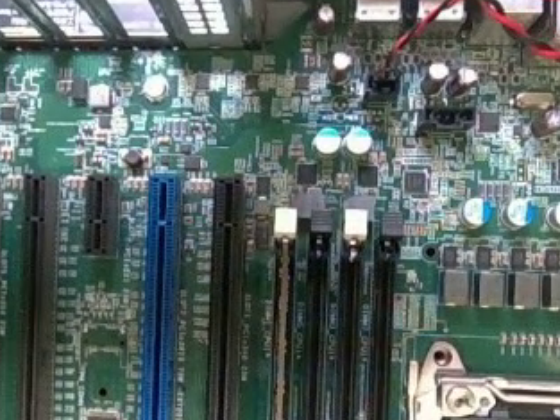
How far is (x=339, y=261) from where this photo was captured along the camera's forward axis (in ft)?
0.73

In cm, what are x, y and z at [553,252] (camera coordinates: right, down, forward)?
(8.3, 1.4, 22.2)

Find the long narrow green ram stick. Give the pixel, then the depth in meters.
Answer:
(283, 370), 0.217 meters

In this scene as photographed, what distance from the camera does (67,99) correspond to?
0.758 feet

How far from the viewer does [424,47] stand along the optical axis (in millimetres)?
230

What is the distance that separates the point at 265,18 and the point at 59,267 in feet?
0.34

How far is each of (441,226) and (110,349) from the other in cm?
11.2

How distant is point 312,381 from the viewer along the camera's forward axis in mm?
217

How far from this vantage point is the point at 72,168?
228mm

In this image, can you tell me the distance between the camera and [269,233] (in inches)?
8.85

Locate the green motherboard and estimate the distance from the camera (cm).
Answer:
(93, 120), 23.0 cm

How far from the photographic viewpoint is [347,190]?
226 mm

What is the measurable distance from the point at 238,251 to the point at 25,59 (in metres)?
0.10

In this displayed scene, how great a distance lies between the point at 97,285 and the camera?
224 mm

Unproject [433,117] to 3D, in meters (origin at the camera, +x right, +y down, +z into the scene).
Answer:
(0.045, -0.027, 0.219)

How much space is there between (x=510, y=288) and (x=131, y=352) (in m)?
0.12
